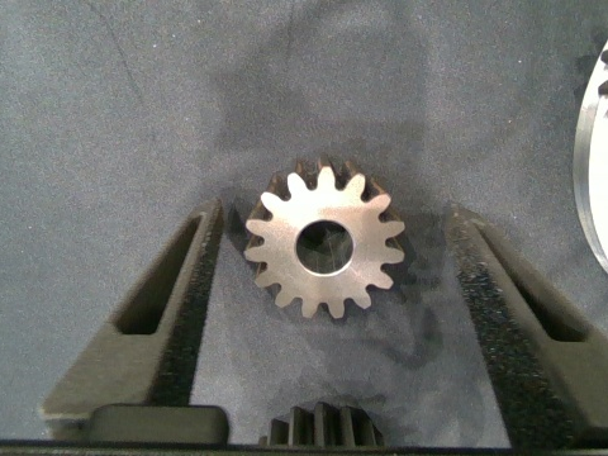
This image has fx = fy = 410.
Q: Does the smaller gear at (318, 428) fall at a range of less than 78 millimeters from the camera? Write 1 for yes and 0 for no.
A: 0
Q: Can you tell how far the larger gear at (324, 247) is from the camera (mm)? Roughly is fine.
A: 127 millimeters
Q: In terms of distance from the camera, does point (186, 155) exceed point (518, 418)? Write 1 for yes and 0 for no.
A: 1
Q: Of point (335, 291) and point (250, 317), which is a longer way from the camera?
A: point (250, 317)
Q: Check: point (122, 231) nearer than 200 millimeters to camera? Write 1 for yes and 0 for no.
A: 1
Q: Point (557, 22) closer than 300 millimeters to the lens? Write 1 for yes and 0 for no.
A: 1
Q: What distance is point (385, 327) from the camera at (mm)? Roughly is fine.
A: 145 millimeters
